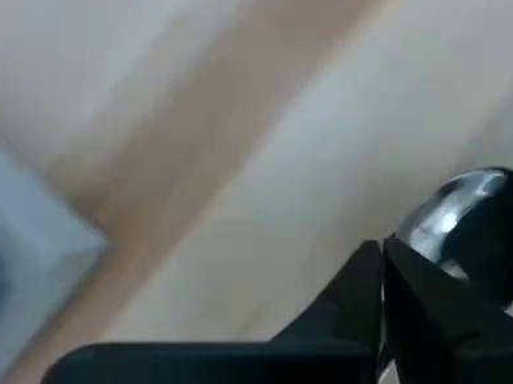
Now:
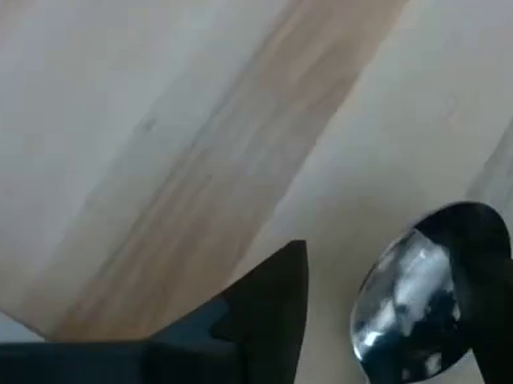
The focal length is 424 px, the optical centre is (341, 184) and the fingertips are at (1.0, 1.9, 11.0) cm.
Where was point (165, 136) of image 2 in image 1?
[195, 27]
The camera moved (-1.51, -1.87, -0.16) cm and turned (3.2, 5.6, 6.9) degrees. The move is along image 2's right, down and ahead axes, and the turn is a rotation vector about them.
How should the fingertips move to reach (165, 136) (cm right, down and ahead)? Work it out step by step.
Match in image 1: (195, 27)
Lens distortion: small
Without the rotation = (195, 27) rotated by (-3.2, -5.6, -6.9) degrees = (133, 69)
Parallax in y = 69 - 136 = -67 px
Pixels from centre = 69 - 184 = -115 px
Depth = (focal length * move down - pixels from centre * move ahead) / parallax = (424 * (-1.87) - (-115) * (-0.16)) / (-67) = (-792.88 - 18.4) / (-67) = -811.28 / (-67) = 12.1 cm
Right of the camera = (x - centre x) * depth / focal length = (165 - 341) * 12.1 / 424 = -5.0 cm
Down from the camera = (y - centre y) * depth / focal length = (136 - 184) * 12.1 / 424 = -1.4 cm
Offset = (right, down, depth) - fingertips = (-5.0, -1.4, 12.1) - (1.0, 1.9, 11.0) = (-6.0, -3.3, 1.1) cm
Would closing now pinch that exact spot? no
